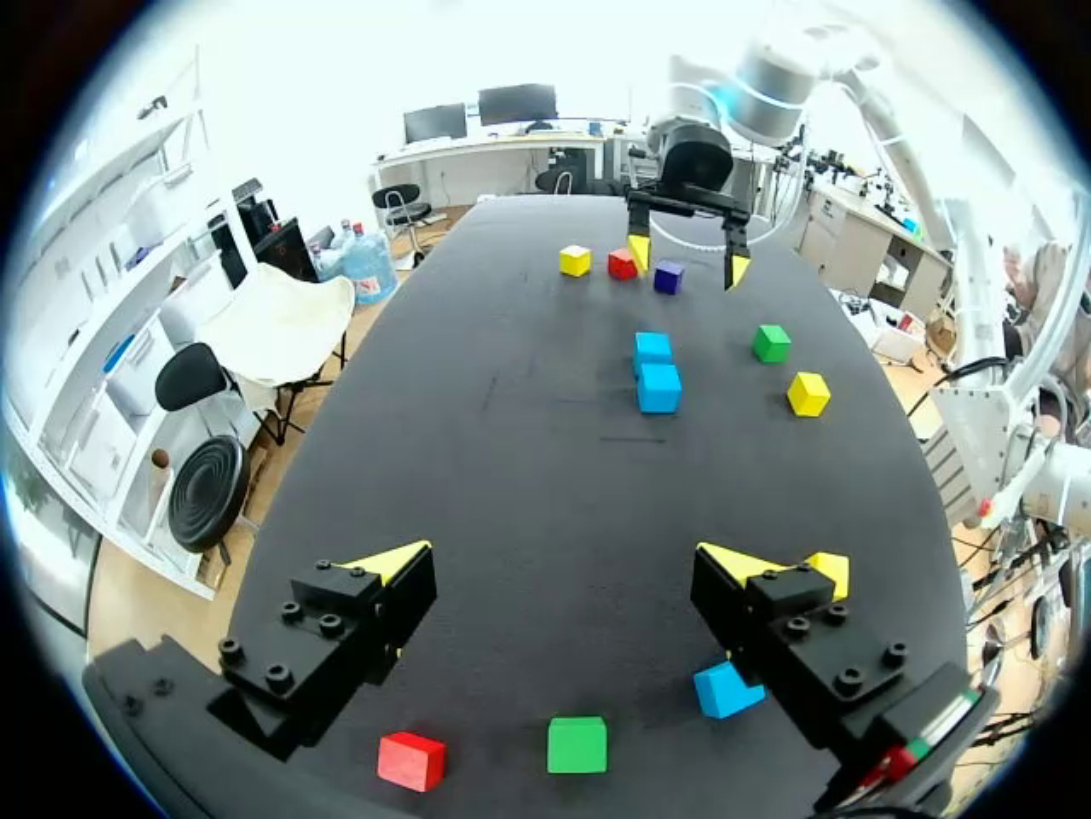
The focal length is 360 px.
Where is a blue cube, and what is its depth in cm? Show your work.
Location: (660, 384)
Edges: (659, 364), (659, 413)
Apparent span = 413 - 364 = 49 px
Actual span: about 4.2 cm
Depth = focal length * actual span / apparent span = 360 * 4.2 / 49 = 30.9 cm
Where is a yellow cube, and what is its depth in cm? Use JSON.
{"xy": [808, 393], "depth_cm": 27.5}
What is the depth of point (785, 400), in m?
0.310
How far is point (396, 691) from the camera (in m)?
0.160
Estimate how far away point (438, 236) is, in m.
2.421
